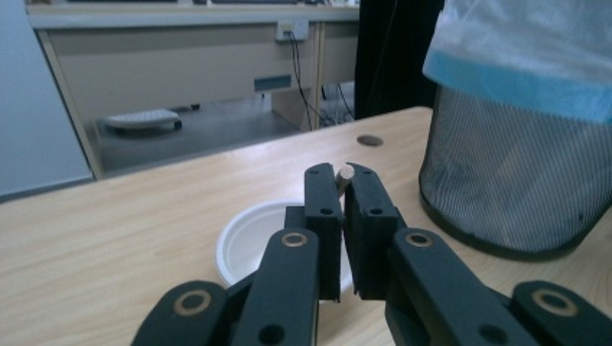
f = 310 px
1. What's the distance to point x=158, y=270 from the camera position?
30.4 cm
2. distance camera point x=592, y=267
32.9 cm
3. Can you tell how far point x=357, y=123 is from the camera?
64.7 cm
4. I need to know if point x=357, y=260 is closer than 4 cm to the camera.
no
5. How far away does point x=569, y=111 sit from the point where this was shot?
21.5 cm
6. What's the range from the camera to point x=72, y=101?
122.9 cm
